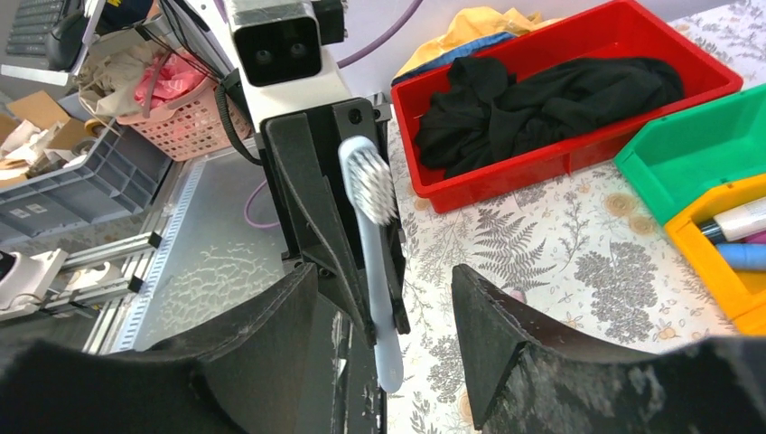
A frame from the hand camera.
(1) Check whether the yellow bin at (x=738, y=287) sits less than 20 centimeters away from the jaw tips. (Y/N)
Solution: N
